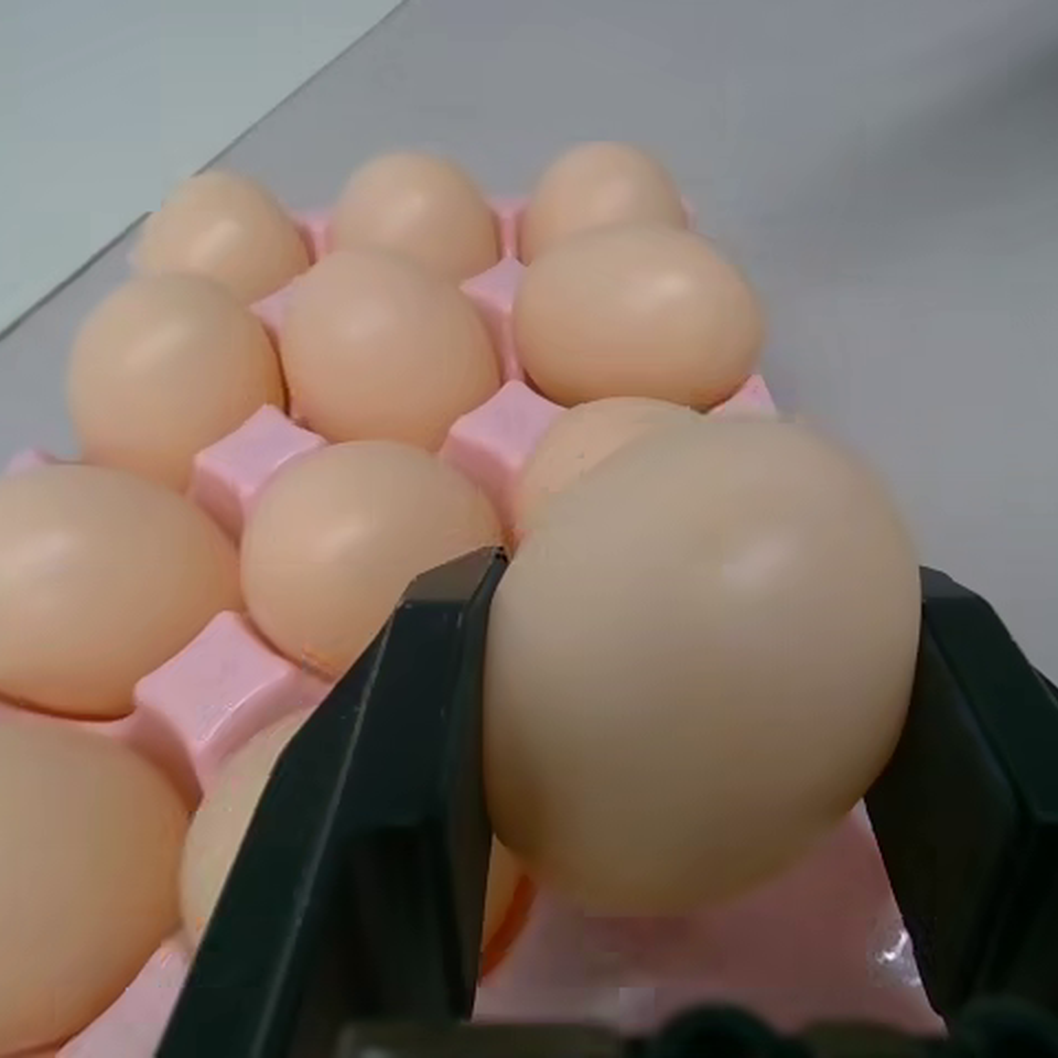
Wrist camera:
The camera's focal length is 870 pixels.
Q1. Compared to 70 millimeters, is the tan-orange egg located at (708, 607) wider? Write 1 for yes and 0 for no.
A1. 0

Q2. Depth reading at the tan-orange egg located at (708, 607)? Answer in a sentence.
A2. The camera is 69 millimeters from the tan-orange egg located at (708, 607).

